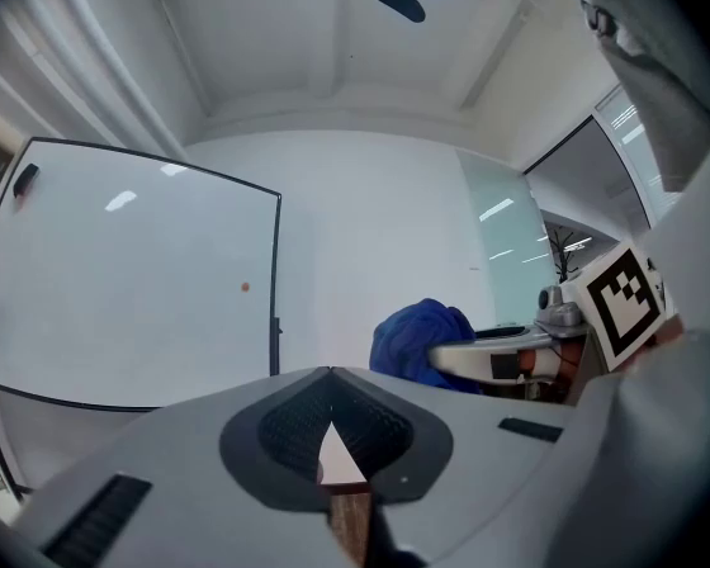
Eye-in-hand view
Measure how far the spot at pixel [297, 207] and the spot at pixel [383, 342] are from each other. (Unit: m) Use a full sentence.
Measured point to point, the spot at pixel [297, 207] and the spot at pixel [383, 342] are 1.138 meters apart.
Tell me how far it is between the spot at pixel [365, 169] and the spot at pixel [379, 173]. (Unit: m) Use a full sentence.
The estimated distance from the spot at pixel [379, 173] to the spot at pixel [365, 169] is 0.103 meters.
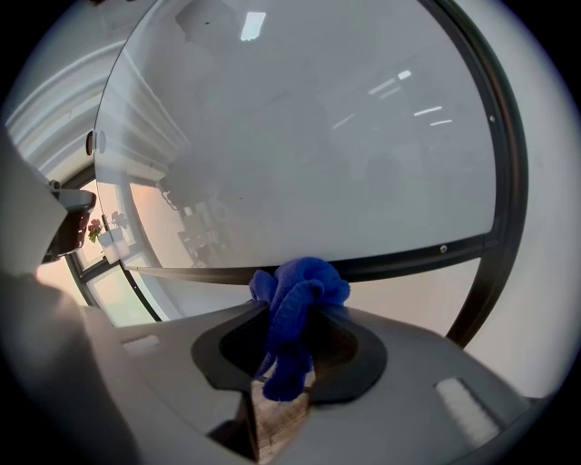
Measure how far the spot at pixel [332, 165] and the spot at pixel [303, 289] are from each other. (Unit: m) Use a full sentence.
Measured point to point, the spot at pixel [332, 165] and the spot at pixel [303, 289] are 0.078 meters apart.
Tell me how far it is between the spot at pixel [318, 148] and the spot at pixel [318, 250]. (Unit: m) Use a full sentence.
The estimated distance from the spot at pixel [318, 250] to the spot at pixel [318, 148] is 0.065 meters.
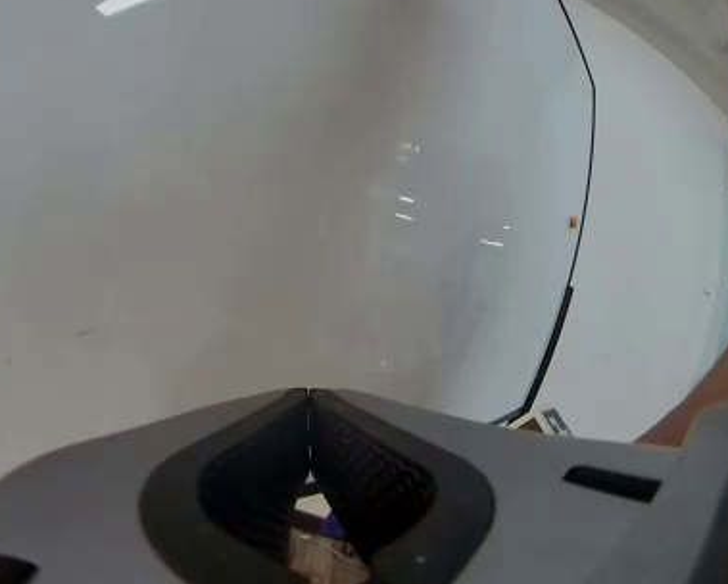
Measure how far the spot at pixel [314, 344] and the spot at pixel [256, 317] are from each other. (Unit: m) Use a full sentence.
Measured point to point, the spot at pixel [314, 344] and the spot at pixel [256, 317] are 0.051 meters apart.
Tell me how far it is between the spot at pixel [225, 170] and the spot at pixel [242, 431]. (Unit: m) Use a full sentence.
The estimated distance from the spot at pixel [242, 431] to the spot at pixel [225, 170] is 0.126 meters.
